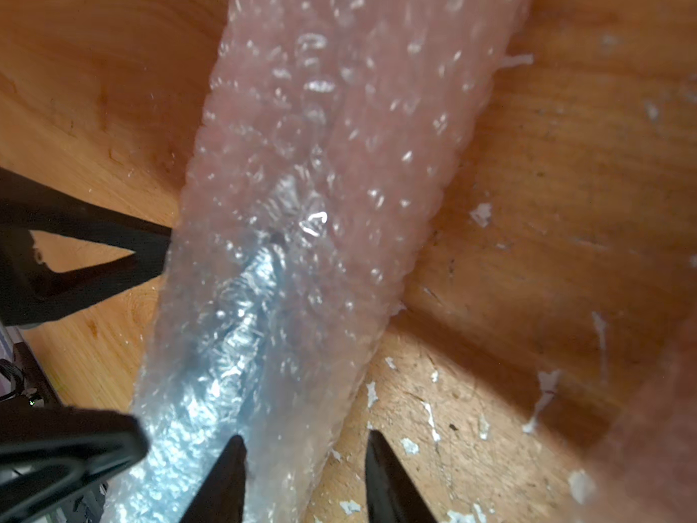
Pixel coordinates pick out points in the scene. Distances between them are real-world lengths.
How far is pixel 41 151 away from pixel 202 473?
366 millimetres

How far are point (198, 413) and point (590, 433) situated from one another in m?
0.126

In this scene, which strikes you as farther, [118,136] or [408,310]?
[118,136]

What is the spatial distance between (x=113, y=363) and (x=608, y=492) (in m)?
0.306

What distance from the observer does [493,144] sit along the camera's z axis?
0.373 ft

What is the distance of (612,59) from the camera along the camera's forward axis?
0.325 ft

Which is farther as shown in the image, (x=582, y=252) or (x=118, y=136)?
(x=118, y=136)

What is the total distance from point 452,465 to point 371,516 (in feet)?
0.159

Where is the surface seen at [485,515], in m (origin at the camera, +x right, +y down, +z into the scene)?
(0.046, 0.081, 0.123)

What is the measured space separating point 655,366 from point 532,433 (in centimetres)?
3.7

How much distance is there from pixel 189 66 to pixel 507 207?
0.594 feet

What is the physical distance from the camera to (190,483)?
12.2 centimetres

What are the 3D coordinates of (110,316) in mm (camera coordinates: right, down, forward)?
(-194, 42, 253)

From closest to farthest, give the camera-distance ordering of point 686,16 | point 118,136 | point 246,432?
point 686,16, point 246,432, point 118,136

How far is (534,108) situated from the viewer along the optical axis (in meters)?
0.108

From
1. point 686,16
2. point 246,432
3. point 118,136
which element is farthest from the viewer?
point 118,136

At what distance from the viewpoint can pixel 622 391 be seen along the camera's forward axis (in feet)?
0.340

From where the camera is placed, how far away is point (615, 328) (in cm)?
10.3

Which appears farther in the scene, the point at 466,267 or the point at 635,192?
the point at 466,267

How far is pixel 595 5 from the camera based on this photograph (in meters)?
0.100

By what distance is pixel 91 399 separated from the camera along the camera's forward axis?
0.936ft

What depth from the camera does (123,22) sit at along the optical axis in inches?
8.45

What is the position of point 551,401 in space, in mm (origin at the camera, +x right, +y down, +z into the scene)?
(61, 40, 112)
